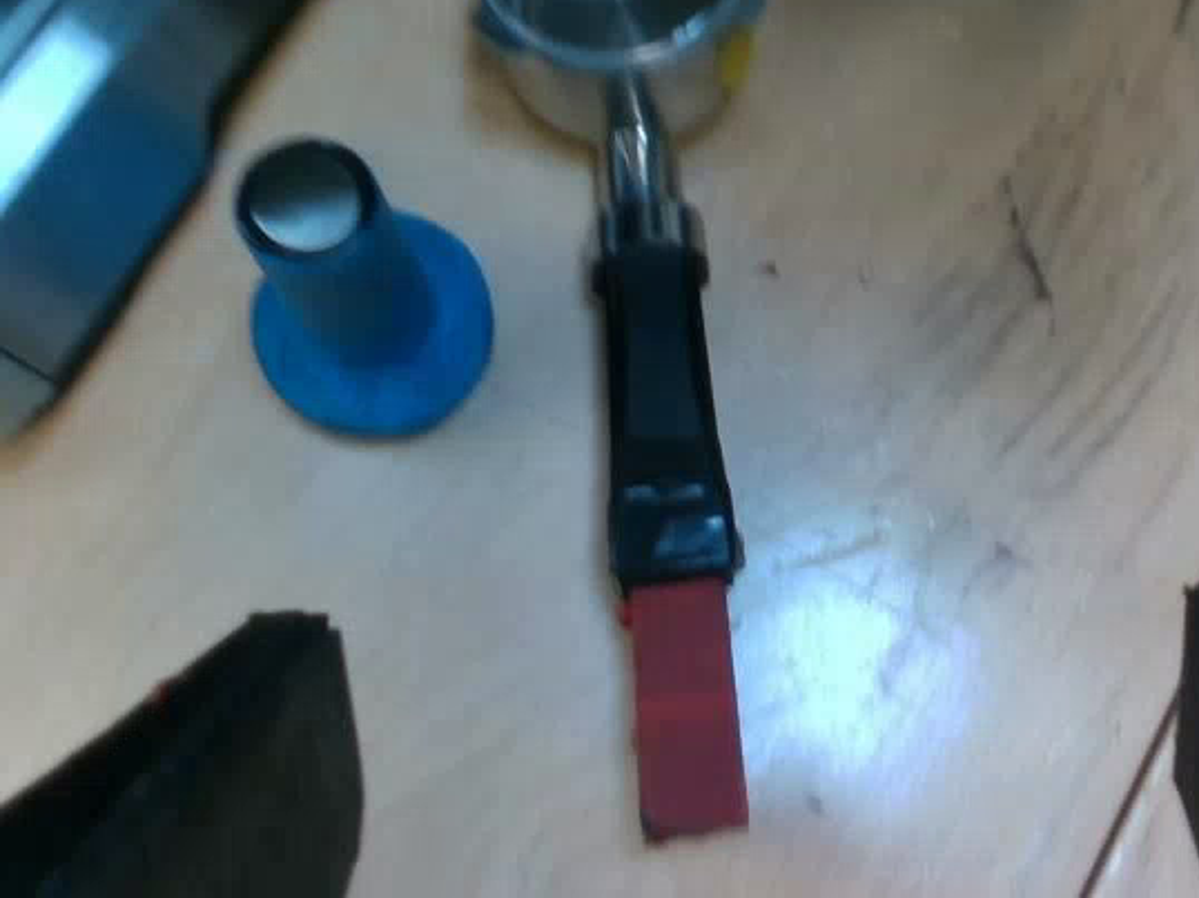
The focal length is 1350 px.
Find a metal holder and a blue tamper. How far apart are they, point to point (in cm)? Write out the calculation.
Metal holder: at (663, 364), depth ≈ 27.8 cm
Blue tamper: at (357, 297), depth ≈ 25.0 cm
Difference across the image ≈ 5.6 cm
Depth difference = 27.8 - 25.0 = 2.8 cm
Total distance = √(difference across the image² + depth difference²) = √(5.6² + 2.8²) = 6.3 cm
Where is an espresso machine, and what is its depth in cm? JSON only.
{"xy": [112, 74], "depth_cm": 26.1}
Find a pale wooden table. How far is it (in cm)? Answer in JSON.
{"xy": [1070, 275], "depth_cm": 31.6}
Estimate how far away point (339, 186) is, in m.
0.24
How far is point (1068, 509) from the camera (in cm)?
30.1
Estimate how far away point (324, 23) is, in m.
0.32
